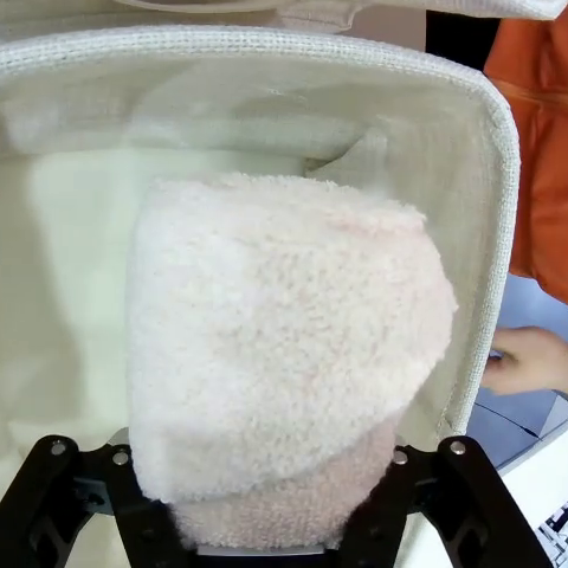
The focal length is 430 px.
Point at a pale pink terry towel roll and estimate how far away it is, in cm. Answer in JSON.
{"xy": [292, 298], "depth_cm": 7.8}
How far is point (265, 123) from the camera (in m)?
0.172
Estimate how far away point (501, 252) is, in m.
0.139
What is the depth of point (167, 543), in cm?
7.4
